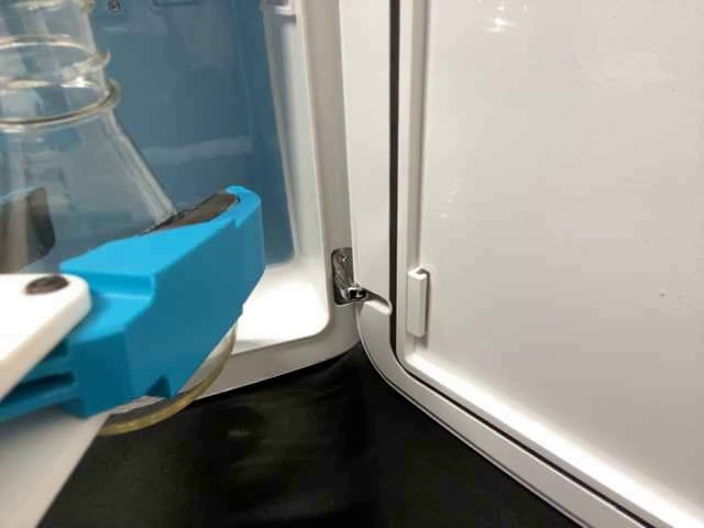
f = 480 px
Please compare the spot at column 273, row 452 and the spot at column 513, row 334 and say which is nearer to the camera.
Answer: Checking the spot at column 273, row 452 against the spot at column 513, row 334, the one with less depth is the spot at column 513, row 334.
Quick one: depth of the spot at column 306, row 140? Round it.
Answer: The distance between the lens and the spot at column 306, row 140 is 9 inches.
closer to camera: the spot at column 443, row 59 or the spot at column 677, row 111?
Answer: In this photo, of the spot at column 443, row 59 and the spot at column 677, row 111, the one closer to the camera is the spot at column 677, row 111.
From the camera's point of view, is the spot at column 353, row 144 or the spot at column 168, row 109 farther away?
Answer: In terms of distance to the camera, between the spot at column 168, row 109 and the spot at column 353, row 144 the larger belongs to the spot at column 168, row 109.
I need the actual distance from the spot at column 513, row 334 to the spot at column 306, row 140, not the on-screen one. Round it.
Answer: A straight line from the spot at column 513, row 334 to the spot at column 306, row 140 would be 5 inches long.
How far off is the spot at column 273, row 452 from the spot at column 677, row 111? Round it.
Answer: The vector from the spot at column 677, row 111 to the spot at column 273, row 452 has a length of 8 inches.
